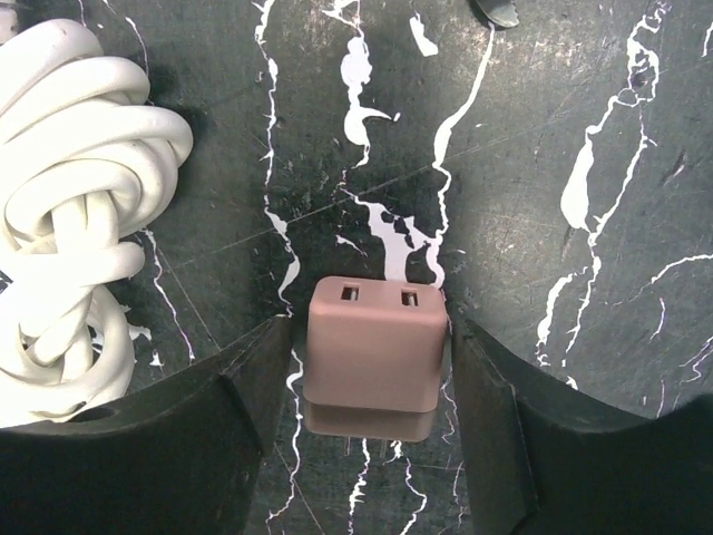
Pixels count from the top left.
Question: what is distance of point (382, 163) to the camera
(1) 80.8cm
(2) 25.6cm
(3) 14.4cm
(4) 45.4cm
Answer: (3)

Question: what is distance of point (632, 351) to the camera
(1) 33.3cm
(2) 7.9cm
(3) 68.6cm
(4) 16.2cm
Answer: (4)

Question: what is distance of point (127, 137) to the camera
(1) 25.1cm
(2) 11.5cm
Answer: (2)

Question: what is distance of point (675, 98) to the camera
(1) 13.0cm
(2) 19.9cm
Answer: (1)

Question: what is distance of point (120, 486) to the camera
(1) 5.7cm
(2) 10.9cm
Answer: (1)

